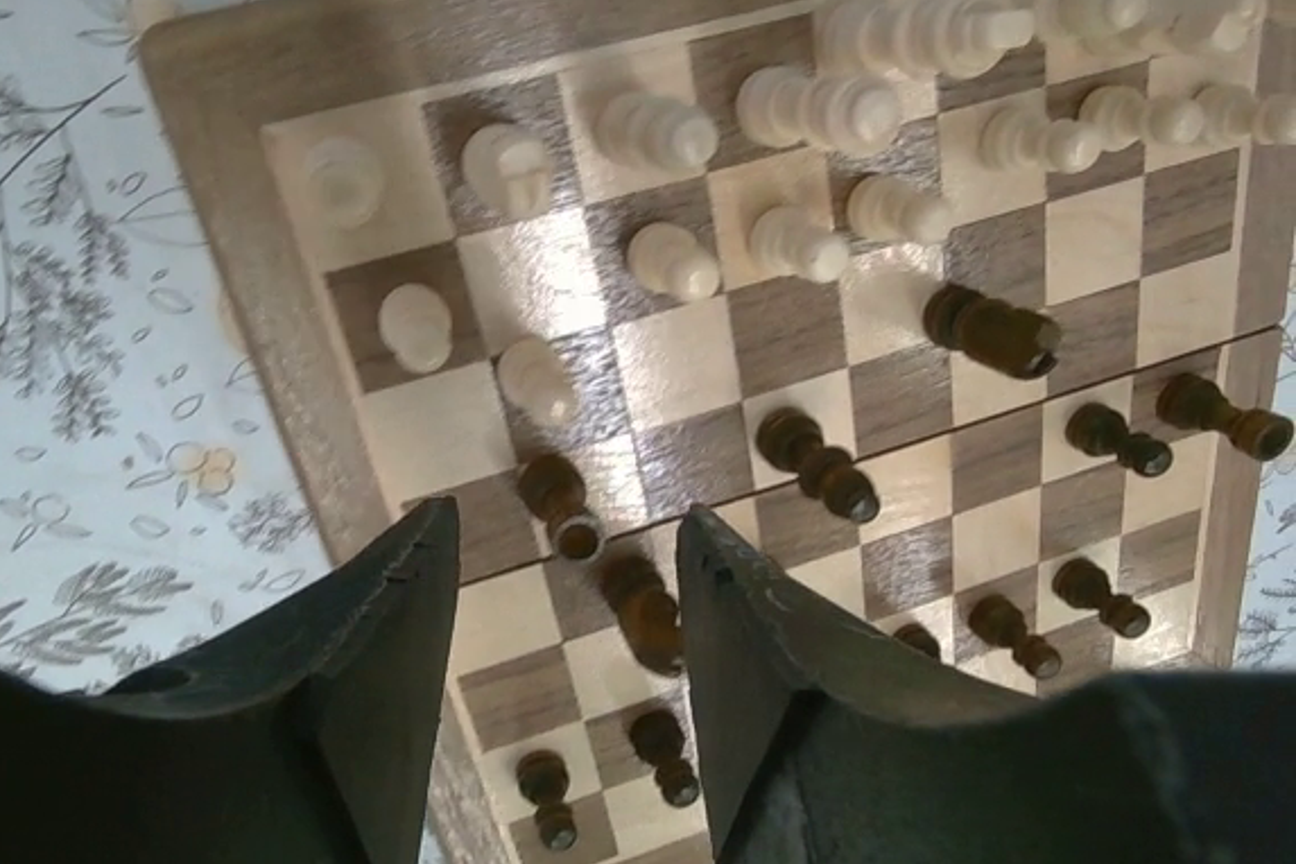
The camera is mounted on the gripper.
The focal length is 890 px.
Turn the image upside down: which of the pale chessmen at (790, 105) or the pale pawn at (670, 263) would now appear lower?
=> the pale chessmen
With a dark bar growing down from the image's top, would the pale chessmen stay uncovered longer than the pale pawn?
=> no
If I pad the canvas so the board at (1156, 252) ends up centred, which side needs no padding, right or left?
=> left
